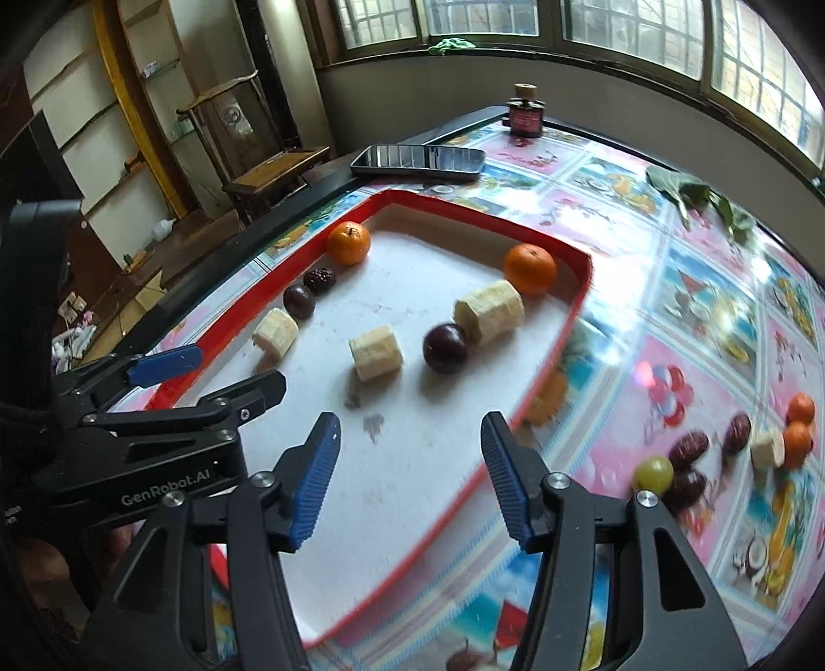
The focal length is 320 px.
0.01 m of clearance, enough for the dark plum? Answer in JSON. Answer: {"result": false}
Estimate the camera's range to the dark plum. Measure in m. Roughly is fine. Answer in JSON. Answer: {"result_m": 0.17}
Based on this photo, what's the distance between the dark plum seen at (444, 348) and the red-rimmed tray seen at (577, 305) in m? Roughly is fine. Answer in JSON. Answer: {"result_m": 0.09}
